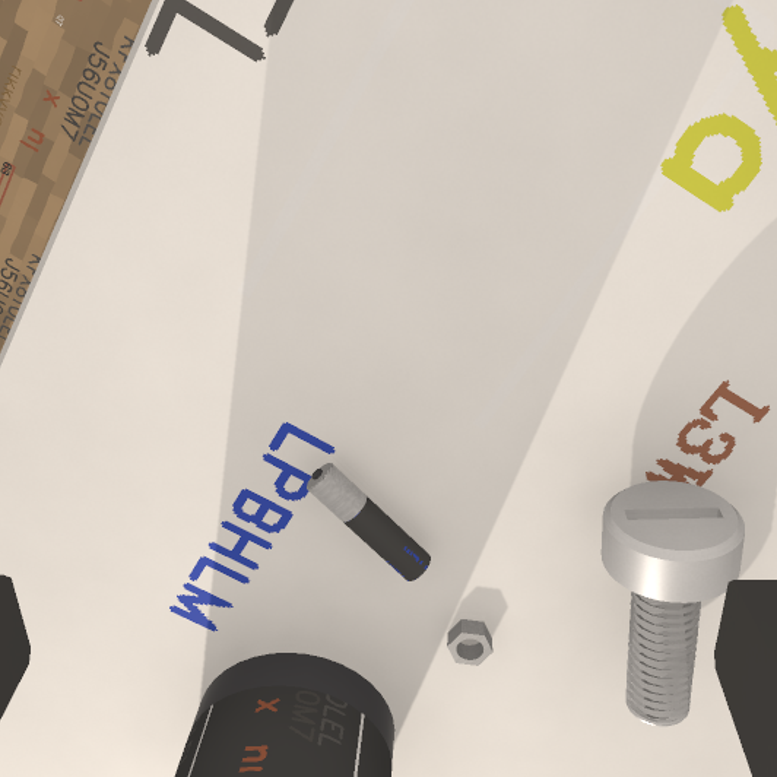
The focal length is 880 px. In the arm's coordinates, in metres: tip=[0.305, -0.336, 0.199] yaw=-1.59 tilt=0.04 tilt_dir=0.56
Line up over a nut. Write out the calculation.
Nut: pixel (469, 652)
Going straight down, the gripper lands at: (408, 324)
Offset right in the image ~ 0.019 m
Offset up in the image ~ -0.114 m
Image right, in the arm's axes = (cos(yaw), sin(yaw)) = (cos(-1.59), sin(-1.59)) = (-0.019, -1.000)
Image up, in the arm's axes = (-sin(yaw), cos(yaw)) = (1.000, -0.019)
Move = offset right * image right + offset up * image up = 0.019 * (-0.019, -1.000) + (-0.114) * (1.000, -0.019) = (-0.114, -0.017) m
Goal = tip + move = (0.305, -0.336) + (-0.114, -0.017) = (0.191, -0.353) m
Distance to move = sqrt((-0.114)**2 + (-0.017)**2) = 0.115 m
Already lined up (within 0.02 m)? 0.115 >= 0.02, so no
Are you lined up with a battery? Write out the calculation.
Battery: pixel (368, 522)
Going straight down, the gripper lands at: (408, 324)
Offset right in the image ~ -0.012 m
Offset up in the image ~ -0.059 m
Image right, in the arm's axes = (cos(yaw), sin(yaw)) = (cos(-1.59), sin(-1.59)) = (-0.019, -1.000)
Image up, in the arm's axes = (-sin(yaw), cos(yaw)) = (1.000, -0.019)
Move = offset right * image right + offset up * image up = -0.012 * (-0.019, -1.000) + (-0.059) * (1.000, -0.019) = (-0.059, 0.013) m
Goal = tip + move = (0.305, -0.336) + (-0.059, 0.013) = (0.246, -0.323) m
Distance to move = sqrt((-0.059)**2 + 0.013**2) = 0.060 m
Lined up (within 0.02 m)? 0.060 >= 0.02, so no
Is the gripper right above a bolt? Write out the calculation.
Bolt: pixel (675, 565)
Going straight down, the gripper lands at: (408, 324)
Offset right in the image ~ 0.071 m
Offset up in the image ~ -0.052 m
Image right, in the arm's axes = (cos(yaw), sin(yaw)) = (cos(-1.59), sin(-1.59)) = (-0.019, -1.000)
Image up, in the arm's axes = (-sin(yaw), cos(yaw)) = (1.000, -0.019)
Move = offset right * image right + offset up * image up = 0.071 * (-0.019, -1.000) + (-0.052) * (1.000, -0.019) = (-0.053, -0.070) m
Goal = tip + move = (0.305, -0.336) + (-0.053, -0.070) = (0.252, -0.406) m
Distance to move = sqrt((-0.053)**2 + (-0.070)**2) = 0.088 m
Lined up (within 0.02 m)? 0.088 >= 0.02, so no
